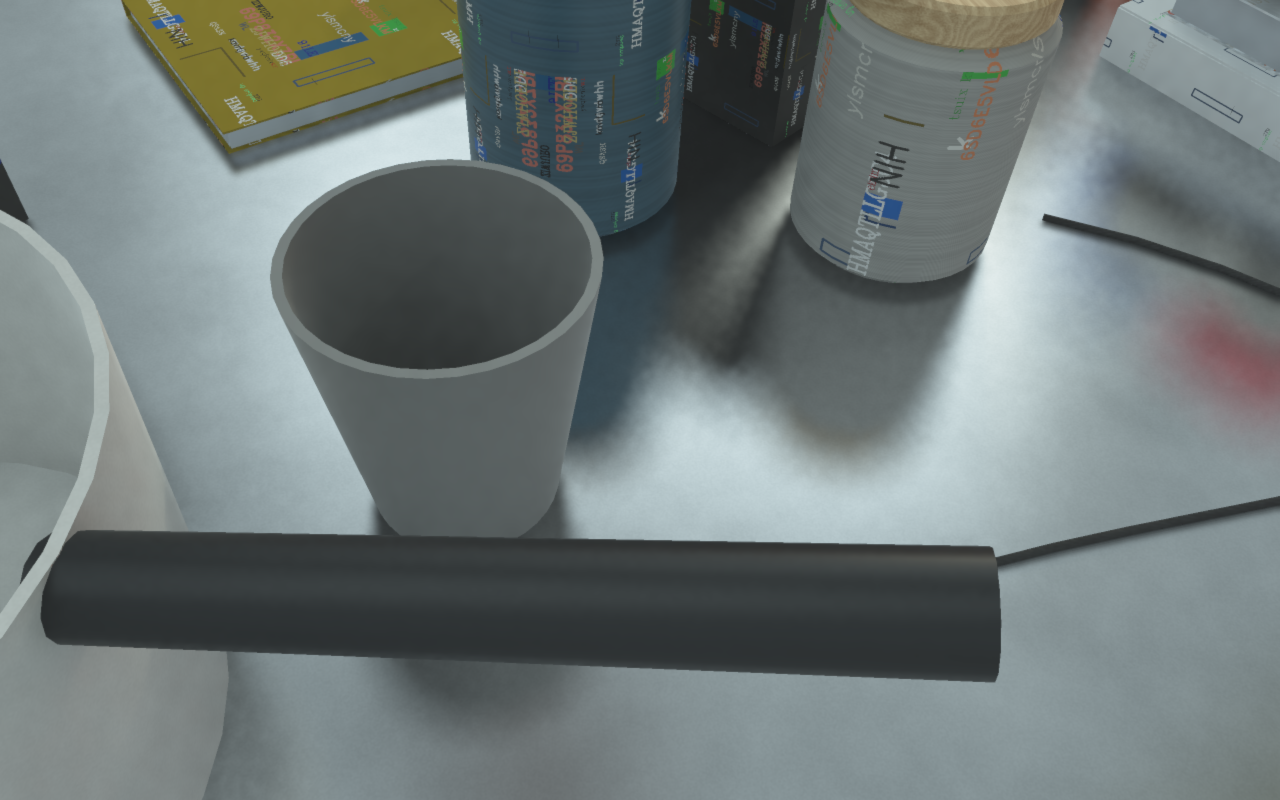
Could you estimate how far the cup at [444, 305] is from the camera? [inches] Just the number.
13.7
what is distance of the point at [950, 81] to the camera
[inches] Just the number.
14.1
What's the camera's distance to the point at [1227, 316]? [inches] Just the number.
16.8
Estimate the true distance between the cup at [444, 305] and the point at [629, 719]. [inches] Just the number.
5.5
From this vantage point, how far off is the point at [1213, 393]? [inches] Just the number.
15.7
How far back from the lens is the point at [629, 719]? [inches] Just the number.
12.1
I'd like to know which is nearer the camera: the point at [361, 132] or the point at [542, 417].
point at [542, 417]
